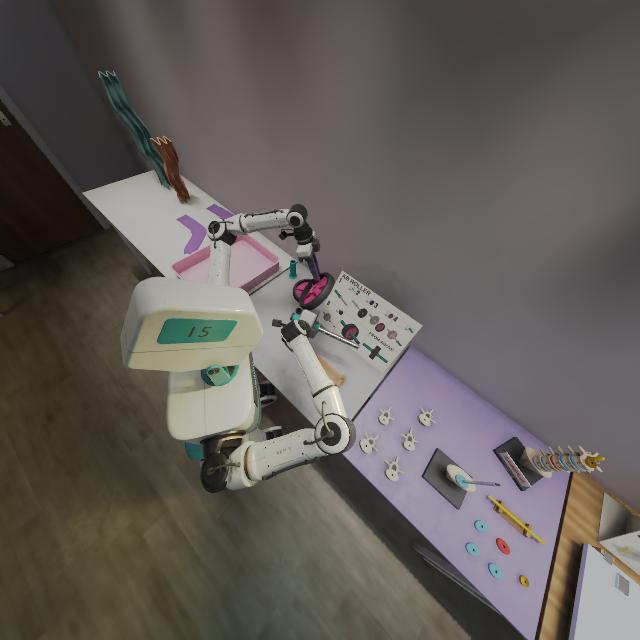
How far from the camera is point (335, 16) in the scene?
612 mm

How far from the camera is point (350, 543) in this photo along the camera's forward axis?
137.9cm

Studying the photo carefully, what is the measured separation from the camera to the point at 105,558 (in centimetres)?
125.8

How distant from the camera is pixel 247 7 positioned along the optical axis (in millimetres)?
746

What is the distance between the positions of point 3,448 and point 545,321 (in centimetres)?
289.1

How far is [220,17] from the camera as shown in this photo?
2.714 feet

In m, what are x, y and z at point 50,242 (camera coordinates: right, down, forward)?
(-2.639, -0.759, 2.292)

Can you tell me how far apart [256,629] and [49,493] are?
1393 mm

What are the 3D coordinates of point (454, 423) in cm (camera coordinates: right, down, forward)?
(58.4, 44.9, 101.6)

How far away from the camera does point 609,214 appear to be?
50.4cm

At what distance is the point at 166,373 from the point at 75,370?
25.65 inches

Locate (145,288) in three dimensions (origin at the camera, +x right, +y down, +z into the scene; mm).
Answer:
(-271, -49, 364)

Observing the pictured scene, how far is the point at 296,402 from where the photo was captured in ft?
3.29

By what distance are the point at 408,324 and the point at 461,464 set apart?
59.3 cm

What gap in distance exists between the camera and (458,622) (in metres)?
1.25

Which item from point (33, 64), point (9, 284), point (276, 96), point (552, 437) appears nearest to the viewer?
point (276, 96)

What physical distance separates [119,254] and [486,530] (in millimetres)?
3358

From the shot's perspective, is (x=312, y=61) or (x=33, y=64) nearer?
(x=312, y=61)

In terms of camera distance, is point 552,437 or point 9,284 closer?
point 552,437

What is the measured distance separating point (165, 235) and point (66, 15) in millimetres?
1629

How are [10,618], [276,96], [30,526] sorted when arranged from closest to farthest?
1. [276,96]
2. [10,618]
3. [30,526]

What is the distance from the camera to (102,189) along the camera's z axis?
64.67 inches

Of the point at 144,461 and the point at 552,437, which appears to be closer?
the point at 552,437
